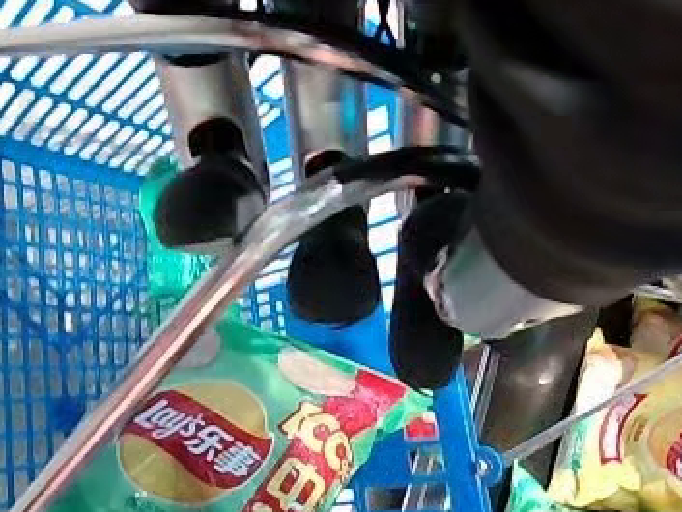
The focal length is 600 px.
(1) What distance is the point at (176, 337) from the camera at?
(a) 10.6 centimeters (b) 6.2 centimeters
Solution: (a)
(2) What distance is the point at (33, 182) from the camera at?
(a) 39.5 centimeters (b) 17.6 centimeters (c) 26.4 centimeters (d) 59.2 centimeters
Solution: (a)
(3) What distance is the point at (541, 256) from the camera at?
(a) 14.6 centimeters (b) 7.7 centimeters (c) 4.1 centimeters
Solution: (b)
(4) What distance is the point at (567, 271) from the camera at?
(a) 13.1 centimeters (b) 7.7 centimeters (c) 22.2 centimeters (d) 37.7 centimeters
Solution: (b)
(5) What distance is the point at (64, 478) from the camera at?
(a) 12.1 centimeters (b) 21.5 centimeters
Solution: (a)
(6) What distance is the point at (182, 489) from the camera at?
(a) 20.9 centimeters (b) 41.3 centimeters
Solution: (a)
